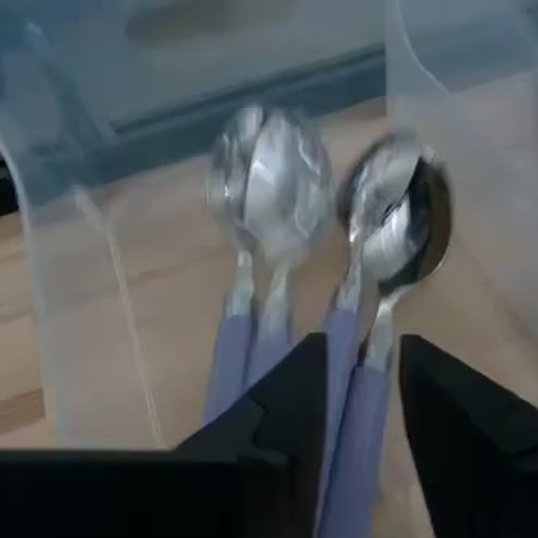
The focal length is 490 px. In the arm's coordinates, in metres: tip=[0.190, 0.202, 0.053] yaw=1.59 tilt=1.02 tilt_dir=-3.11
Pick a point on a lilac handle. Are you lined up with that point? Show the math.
Lilac handle: pixel (347, 512)
Going straight down, the gripper lands at: (362, 430)
Offset right in the image: about -0.004 m
Offset up in the image: about -0.021 m
Image right, in the arm's axes = (cos(yaw), sin(yaw)) = (cos(1.59), sin(1.59)) = (-0.019, 1.000)
Image up, in the arm's axes = (-sin(yaw), cos(yaw)) = (-1.000, -0.019)
Move = offset right * image right + offset up * image up = -0.004 * (-0.019, 1.000) + (-0.021) * (-1.000, -0.019) = (0.021, -0.004) m
Target = tip + move = (0.190, 0.202) + (0.021, -0.004) = (0.211, 0.198) m
Length of the move = sqrt(0.021^2 + (-0.004)^2) = 0.021 m
Lined up (within 0.02 m)? 0.021 >= 0.02, so no
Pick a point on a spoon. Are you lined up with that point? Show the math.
Spoon: pixel (405, 248)
Going straight down, the gripper lands at: (362, 430)
Offset right in the image: about 0.015 m
Offset up in the image: about 0.055 m
Image right, in the arm's axes = (cos(yaw), sin(yaw)) = (cos(1.59), sin(1.59)) = (-0.019, 1.000)
Image up, in the arm's axes = (-sin(yaw), cos(yaw)) = (-1.000, -0.019)
Move = offset right * image right + offset up * image up = 0.015 * (-0.019, 1.000) + 0.055 * (-1.000, -0.019) = (-0.055, 0.014) m
Target = tip + move = (0.190, 0.202) + (-0.055, 0.014) = (0.135, 0.216) m
Length of the move = sqrt((-0.055)^2 + 0.014^2) = 0.057 m
Lined up (within 0.02 m)? 0.057 >= 0.02, so no
